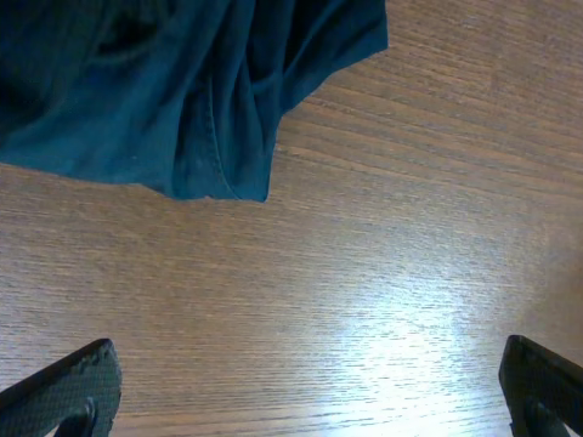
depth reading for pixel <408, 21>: 17.2 cm
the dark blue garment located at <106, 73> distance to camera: 12.1 cm
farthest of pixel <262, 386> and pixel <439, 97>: pixel <262, 386>
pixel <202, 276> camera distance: 19.0 cm
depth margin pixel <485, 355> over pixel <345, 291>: 3.6 cm
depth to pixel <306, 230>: 19.3 cm
